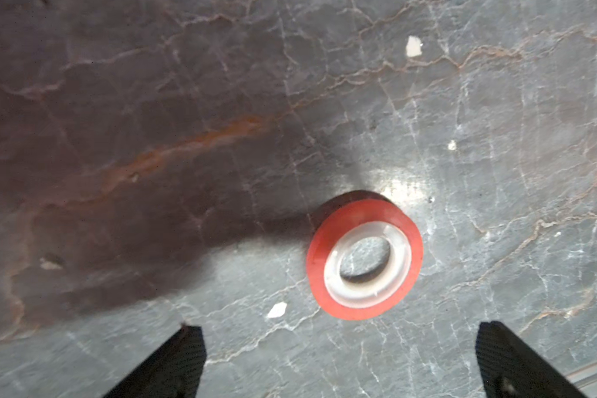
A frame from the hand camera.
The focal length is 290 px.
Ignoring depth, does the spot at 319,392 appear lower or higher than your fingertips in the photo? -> The spot at 319,392 is lower in the photo.
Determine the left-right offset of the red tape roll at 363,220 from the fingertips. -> About 0.4 inches right.
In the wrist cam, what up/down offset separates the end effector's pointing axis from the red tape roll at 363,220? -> Nudge it 0.7 inches up.
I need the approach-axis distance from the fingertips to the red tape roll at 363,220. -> Approximately 1.4 inches.
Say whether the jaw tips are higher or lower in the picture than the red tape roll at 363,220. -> In the picture, the jaw tips appear lower than the red tape roll at 363,220.
